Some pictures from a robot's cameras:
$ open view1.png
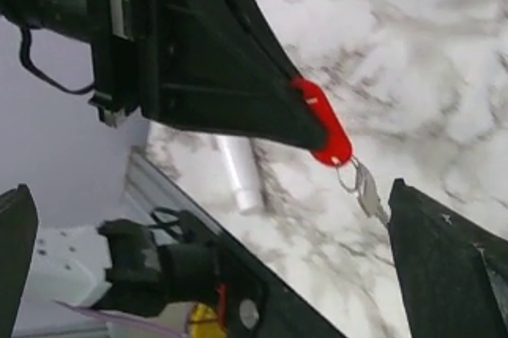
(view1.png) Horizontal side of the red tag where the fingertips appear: left
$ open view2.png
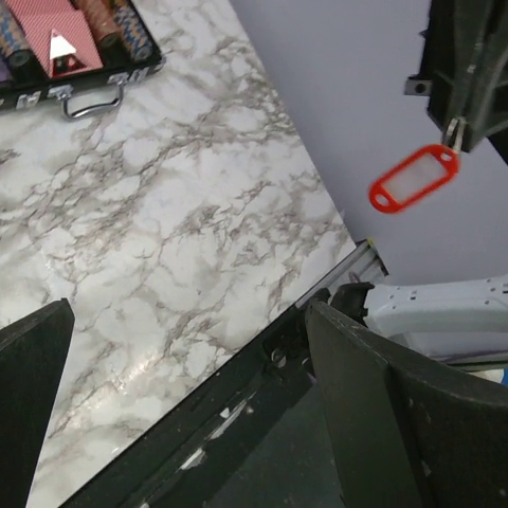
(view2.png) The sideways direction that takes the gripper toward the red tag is right.
